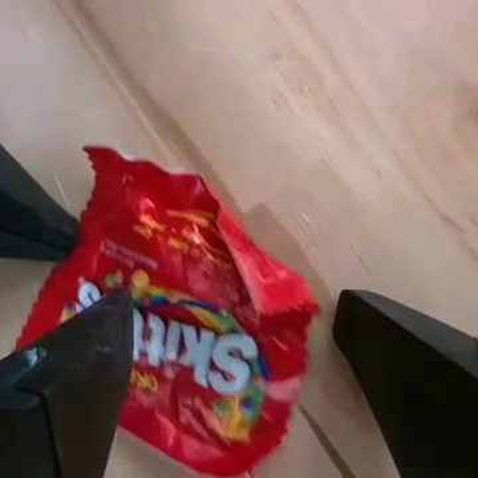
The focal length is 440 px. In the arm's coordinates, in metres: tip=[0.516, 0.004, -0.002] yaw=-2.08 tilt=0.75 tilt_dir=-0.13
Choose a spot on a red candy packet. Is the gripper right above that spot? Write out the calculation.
Red candy packet: at (226, 304)
Where the gripper would land: (251, 309)
Error right in the image ≈ -0.003 m
Error up in the image ≈ -0.001 m
Image right, in the arm's axes = (cos(yaw), sin(yaw)) = (cos(-2.08), sin(-2.08)) = (-0.487, -0.873)
Image up, in the arm's axes = (-sin(yaw), cos(yaw)) = (0.873, -0.487)
Move = error right × image right + error up × image up = -0.003 × (-0.487, -0.873) + (-0.001) × (0.873, -0.487) = (0.001, 0.003) m
Target = tip + move = (0.516, 0.004) + (0.001, 0.003) = (0.517, 0.007) m
Distance to move = √(0.001² + 0.003²) = 0.003 m
Lined up (within 0.02 m)? 0.003 < 0.02, so yes
